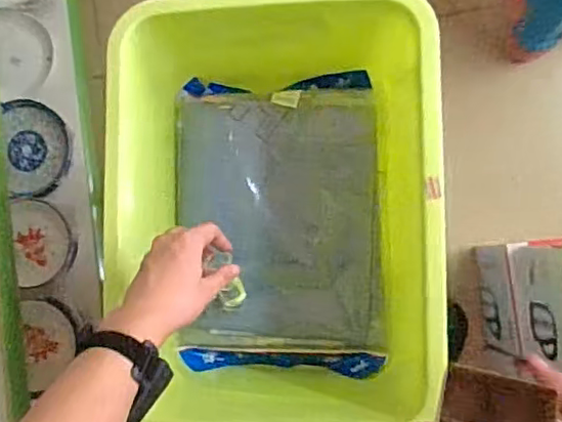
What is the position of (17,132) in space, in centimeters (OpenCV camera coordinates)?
(-56.4, -16.8, 130.9)

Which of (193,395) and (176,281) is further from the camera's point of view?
(193,395)

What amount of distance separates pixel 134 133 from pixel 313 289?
0.351 meters

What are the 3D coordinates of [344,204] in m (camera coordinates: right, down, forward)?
(0.088, -0.009, 0.934)

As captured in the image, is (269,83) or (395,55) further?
(269,83)

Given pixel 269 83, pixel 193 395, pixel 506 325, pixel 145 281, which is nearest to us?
pixel 145 281

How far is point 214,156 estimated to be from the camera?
3.069 ft

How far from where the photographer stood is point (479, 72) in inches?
62.22

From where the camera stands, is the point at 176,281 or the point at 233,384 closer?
the point at 176,281

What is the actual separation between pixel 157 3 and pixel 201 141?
0.248 meters

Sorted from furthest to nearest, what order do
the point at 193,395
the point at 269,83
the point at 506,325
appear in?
the point at 506,325
the point at 269,83
the point at 193,395

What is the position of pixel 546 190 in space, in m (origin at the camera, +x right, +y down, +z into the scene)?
(0.622, -0.049, 1.608)

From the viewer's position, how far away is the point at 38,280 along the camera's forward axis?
1235mm

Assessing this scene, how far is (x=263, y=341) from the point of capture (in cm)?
93.7

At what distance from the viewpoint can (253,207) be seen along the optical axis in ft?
3.085

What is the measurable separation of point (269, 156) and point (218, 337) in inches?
10.88

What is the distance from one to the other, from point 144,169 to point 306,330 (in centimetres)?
33.3

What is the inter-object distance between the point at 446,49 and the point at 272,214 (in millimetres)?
851

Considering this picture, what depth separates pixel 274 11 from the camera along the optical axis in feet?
3.143

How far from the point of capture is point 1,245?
0.983m

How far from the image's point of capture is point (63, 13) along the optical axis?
1350mm

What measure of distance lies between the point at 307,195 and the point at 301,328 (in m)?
0.193

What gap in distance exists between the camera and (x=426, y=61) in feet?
2.362
